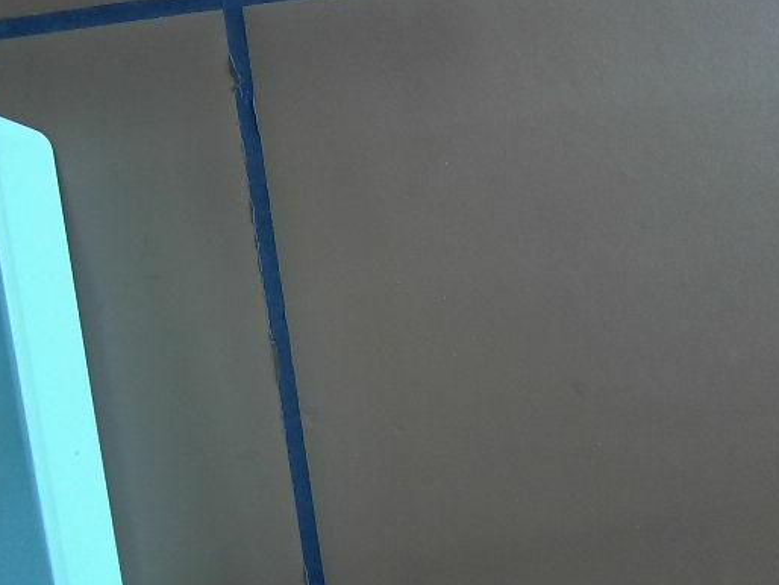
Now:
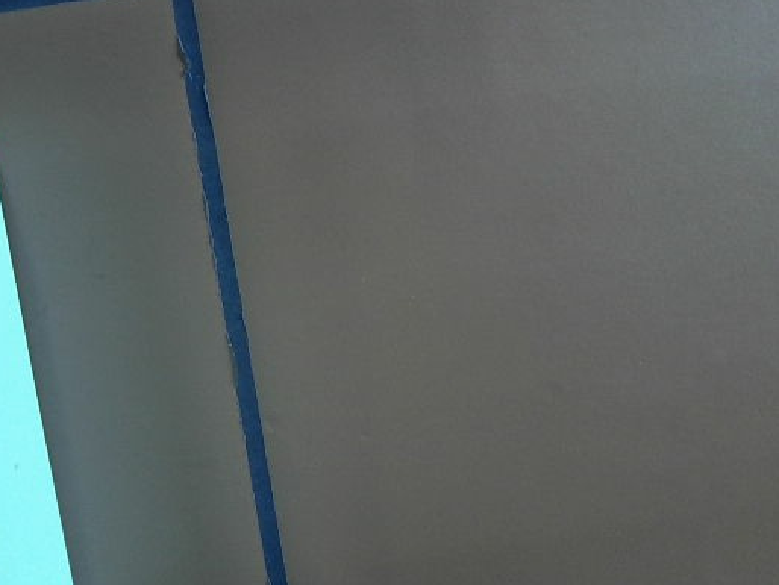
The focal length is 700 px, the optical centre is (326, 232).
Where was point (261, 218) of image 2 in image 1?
[304, 224]
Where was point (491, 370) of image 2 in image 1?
[518, 369]
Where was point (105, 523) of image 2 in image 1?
[151, 511]
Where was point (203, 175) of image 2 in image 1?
[251, 183]
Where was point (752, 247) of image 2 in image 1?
[763, 256]
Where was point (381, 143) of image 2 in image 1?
[417, 155]
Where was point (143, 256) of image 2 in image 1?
[193, 259]
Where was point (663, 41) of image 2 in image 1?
[680, 63]
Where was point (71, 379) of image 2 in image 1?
[123, 374]
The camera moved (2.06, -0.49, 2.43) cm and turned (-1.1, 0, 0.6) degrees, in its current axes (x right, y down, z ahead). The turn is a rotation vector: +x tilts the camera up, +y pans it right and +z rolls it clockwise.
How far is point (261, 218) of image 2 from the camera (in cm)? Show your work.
Same point in image 1: (304, 224)
Lens distortion: small
Corrected for the turn = (304, 224) rotated by (1.1, 0, -0.6) degrees = (304, 211)
Parallax in x = 304 - 261 = 43 px
Pixels from centre = 304 - 326 = -22 px
Depth = (focal length × move right - pixels from centre × move ahead) / parallax = (700 × 2.06 - (-22) × 2.43) / 43 = (1442 - (-53.46)) / 43 = 1495.46 / 43 = 34.8 cm
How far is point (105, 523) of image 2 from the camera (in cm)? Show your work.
Same point in image 1: (151, 511)
Lens distortion: small
Corrected for the turn = (151, 511) rotated by (1.1, 0, -0.6) degrees = (155, 497)
Parallax in x = 155 - 105 = 50 px
Pixels from centre = 155 - 326 = -171 px
Depth = (focal length × move right - pixels from centre × move ahead) / parallax = (700 × 2.06 - (-171) × 2.43) / 50 = (1442 - (-415.53)) / 50 = 1857.53 / 50 = 37.2 cm
